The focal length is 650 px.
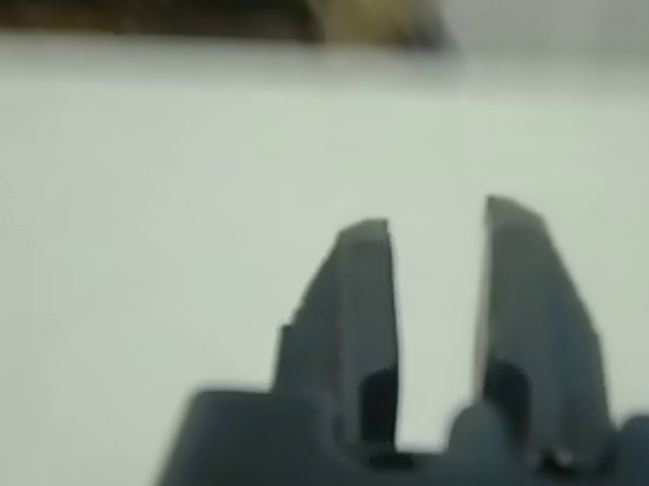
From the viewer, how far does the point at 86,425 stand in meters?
0.209

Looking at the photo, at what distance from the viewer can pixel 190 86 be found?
361 mm

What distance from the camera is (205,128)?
1.095ft

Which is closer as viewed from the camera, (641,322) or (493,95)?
(641,322)

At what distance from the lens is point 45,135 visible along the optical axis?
32.0 cm

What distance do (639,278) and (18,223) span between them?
25.5cm

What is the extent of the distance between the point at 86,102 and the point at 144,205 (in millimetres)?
84

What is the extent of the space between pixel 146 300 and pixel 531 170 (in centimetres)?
19.4

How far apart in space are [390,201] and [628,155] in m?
0.147

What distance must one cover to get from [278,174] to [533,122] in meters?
0.153

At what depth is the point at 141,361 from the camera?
22.8 cm

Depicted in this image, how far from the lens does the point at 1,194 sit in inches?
11.36

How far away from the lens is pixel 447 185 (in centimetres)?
31.1

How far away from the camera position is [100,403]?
21.5 cm

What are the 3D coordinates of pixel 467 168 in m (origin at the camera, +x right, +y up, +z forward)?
(0.072, 0.038, 0.322)

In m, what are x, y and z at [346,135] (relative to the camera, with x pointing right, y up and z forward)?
(0.012, 0.055, 0.337)

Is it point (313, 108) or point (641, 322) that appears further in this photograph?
point (313, 108)

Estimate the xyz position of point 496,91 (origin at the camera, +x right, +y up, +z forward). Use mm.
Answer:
(102, 91, 382)

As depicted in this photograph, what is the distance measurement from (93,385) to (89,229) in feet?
0.254

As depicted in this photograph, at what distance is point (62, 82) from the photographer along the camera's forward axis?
35.4cm

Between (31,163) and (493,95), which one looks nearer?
(31,163)
